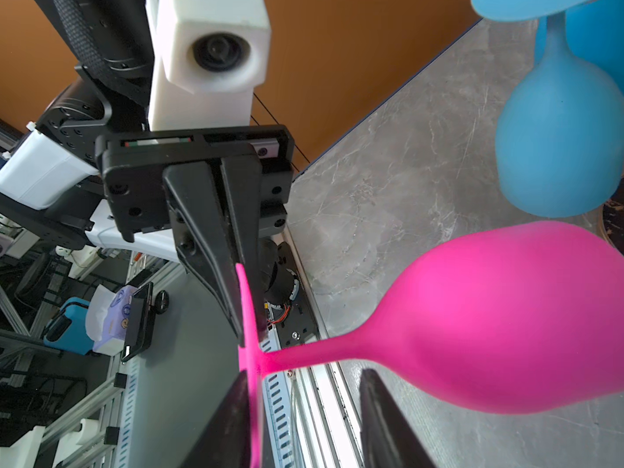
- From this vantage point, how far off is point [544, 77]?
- Around 18 cm.
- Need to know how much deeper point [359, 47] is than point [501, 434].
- Roughly 30 cm.
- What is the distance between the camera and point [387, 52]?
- Looks like 64 cm.
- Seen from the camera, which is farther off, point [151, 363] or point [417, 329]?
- Looks like point [151, 363].
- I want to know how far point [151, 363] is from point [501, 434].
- Best guess: 66 cm.
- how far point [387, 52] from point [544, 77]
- My estimate is 54 cm.
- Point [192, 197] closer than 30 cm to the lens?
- Yes
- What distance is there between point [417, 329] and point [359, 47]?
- 65 cm or so.
